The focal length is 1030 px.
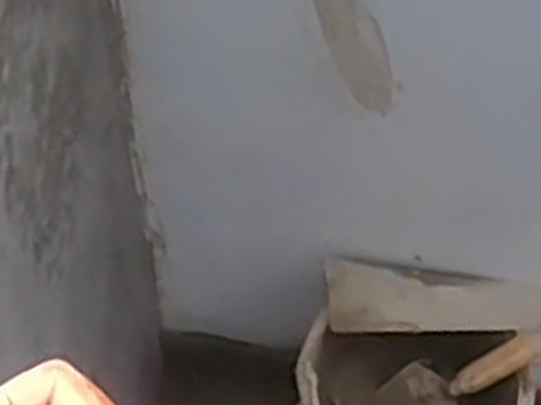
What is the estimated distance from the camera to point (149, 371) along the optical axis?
168.7 cm

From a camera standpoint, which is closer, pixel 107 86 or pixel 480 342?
pixel 107 86

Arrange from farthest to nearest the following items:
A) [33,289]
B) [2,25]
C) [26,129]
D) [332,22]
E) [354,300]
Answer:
[354,300] > [332,22] > [33,289] > [26,129] > [2,25]

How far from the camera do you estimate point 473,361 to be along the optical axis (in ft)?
4.25

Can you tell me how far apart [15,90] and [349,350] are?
775mm

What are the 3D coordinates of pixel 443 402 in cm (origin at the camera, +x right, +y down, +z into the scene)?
(22.2, 25.7, 132.6)

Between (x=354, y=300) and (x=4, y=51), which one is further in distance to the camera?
(x=354, y=300)

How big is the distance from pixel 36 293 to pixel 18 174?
131mm

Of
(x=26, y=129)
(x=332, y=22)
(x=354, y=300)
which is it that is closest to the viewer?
(x=26, y=129)

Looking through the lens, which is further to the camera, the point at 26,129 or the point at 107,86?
the point at 107,86

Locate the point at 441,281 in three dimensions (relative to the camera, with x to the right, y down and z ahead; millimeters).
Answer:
(213, 98, 1282)

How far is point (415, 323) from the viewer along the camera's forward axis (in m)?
1.25

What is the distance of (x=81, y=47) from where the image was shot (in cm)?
82.1

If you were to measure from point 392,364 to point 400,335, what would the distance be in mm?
96

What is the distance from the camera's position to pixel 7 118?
64.3cm

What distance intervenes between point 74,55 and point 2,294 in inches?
8.33

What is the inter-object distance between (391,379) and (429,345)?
84 mm

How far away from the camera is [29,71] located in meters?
0.69

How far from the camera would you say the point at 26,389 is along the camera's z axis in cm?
39.4

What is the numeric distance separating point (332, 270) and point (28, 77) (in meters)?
0.66

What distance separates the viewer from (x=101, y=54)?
892mm

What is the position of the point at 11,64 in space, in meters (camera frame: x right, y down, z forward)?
(-0.163, -0.086, 0.642)

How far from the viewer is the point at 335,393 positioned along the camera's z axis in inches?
53.25
